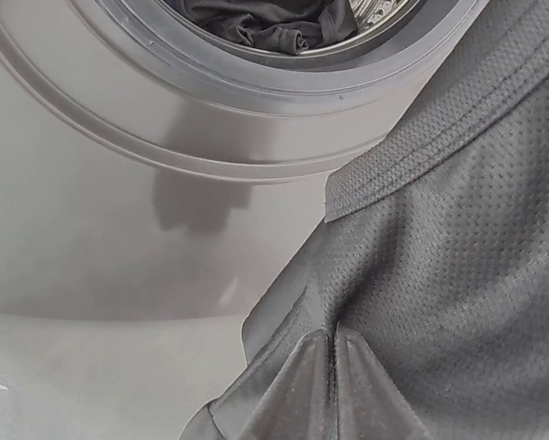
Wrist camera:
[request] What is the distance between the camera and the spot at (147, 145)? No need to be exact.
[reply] 20 centimeters
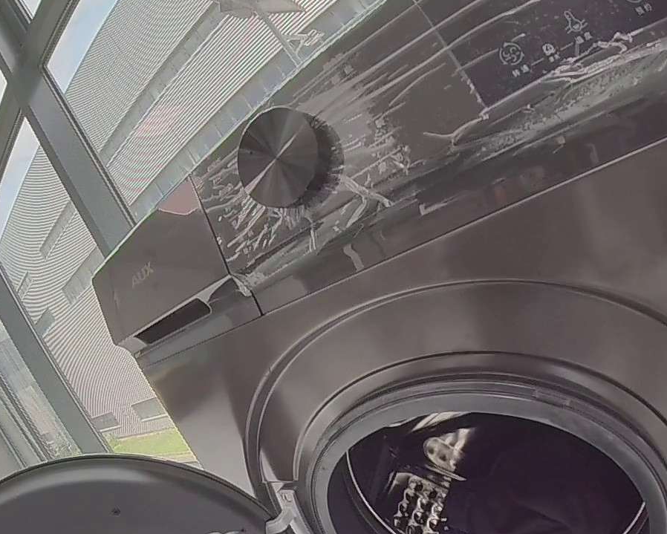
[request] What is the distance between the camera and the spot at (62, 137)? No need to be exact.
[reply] 125 centimeters
